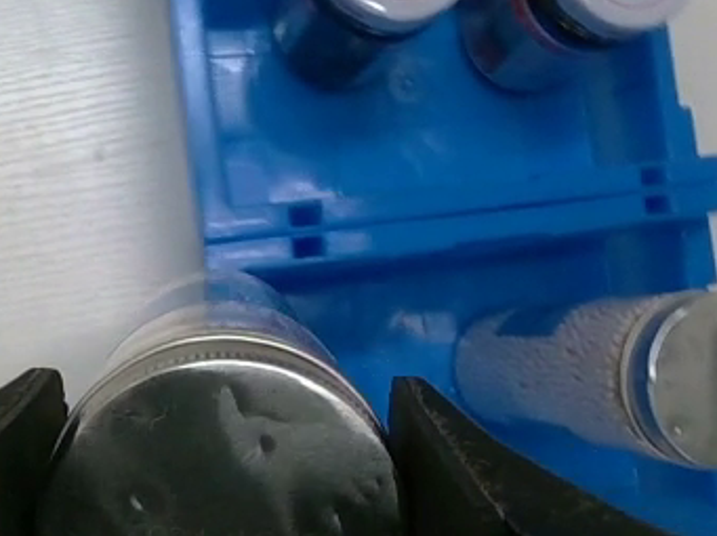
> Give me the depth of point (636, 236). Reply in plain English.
41.5 cm from the camera.
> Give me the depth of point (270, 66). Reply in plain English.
39.6 cm from the camera.
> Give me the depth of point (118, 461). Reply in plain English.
11.0 cm from the camera.
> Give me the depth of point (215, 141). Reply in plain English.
27.9 cm from the camera.
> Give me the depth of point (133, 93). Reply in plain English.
37.8 cm from the camera.
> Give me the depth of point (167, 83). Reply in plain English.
38.3 cm from the camera.
